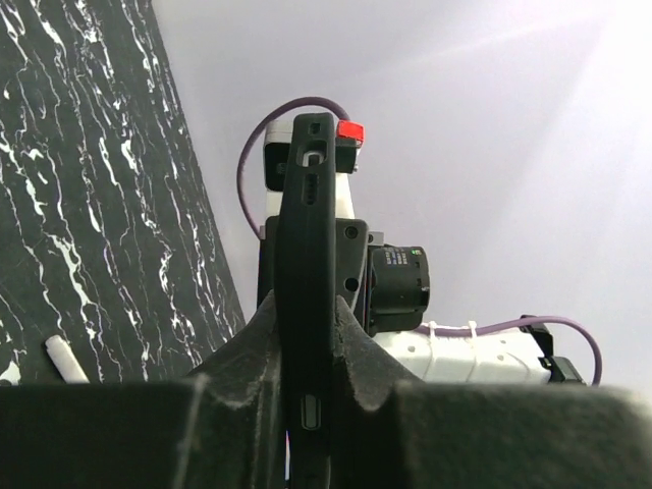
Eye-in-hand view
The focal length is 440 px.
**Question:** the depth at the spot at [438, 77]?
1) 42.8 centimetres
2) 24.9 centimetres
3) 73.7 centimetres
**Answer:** 3

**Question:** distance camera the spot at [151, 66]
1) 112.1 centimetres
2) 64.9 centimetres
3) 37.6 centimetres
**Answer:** 2

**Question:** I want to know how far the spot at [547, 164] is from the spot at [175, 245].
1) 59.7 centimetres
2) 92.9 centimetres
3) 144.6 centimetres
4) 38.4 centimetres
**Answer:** 1

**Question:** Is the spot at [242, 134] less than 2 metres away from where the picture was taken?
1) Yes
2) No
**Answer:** 1

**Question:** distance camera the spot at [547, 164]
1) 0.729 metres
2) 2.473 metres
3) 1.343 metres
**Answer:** 1

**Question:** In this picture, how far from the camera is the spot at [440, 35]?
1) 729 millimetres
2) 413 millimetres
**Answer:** 1

